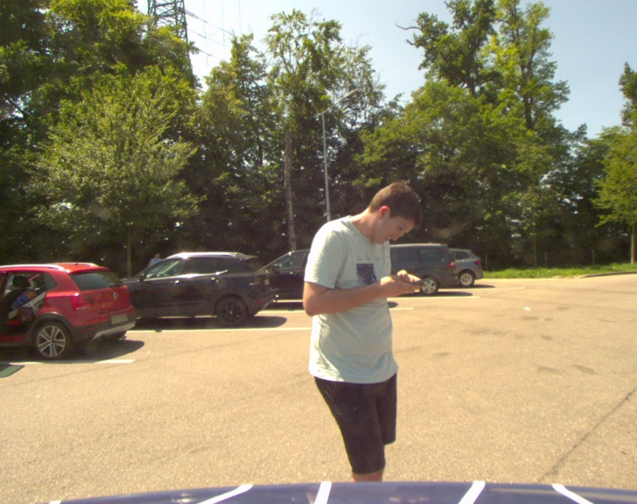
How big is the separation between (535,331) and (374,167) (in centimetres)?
1910

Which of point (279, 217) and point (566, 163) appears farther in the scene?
point (566, 163)

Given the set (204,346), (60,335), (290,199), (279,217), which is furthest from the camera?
(279,217)

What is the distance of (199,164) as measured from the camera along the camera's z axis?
24.6 m

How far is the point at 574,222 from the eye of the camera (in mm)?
33939

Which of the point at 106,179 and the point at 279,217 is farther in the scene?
the point at 279,217

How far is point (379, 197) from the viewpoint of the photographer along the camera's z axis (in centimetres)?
2692

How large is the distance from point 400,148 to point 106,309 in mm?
26506

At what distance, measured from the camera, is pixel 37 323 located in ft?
22.5

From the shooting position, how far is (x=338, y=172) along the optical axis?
2799cm

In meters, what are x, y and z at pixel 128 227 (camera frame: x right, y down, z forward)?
(-6.53, -0.85, 15.77)

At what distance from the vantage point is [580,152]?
35.1 m

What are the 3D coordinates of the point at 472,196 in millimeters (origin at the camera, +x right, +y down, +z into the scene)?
(9597, -3460, 27849)

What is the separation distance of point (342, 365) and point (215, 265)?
8.14 m

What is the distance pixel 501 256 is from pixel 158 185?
78.3 ft

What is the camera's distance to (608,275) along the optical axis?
21.2 m

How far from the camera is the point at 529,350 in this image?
7126 millimetres

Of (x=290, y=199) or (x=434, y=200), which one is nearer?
(x=290, y=199)

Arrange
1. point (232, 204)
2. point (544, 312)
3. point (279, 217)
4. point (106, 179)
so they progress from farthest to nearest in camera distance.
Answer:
point (279, 217) > point (232, 204) > point (106, 179) > point (544, 312)

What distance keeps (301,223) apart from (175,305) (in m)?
17.9

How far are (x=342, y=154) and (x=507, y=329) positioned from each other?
22.5m

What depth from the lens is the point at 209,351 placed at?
309 inches

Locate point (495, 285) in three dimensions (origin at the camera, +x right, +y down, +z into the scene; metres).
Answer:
(7.44, 1.37, 18.66)
